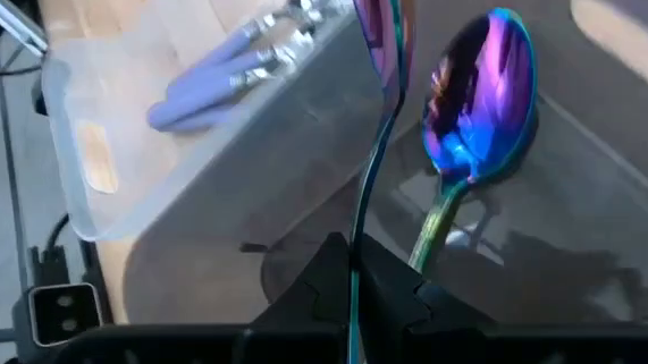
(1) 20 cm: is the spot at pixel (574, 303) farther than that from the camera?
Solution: nope
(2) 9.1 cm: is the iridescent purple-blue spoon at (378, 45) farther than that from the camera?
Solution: yep
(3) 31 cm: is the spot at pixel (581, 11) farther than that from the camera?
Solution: nope
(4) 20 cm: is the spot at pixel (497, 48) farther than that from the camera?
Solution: nope
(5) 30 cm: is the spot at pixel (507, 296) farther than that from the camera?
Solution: nope
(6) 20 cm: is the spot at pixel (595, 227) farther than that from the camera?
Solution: nope
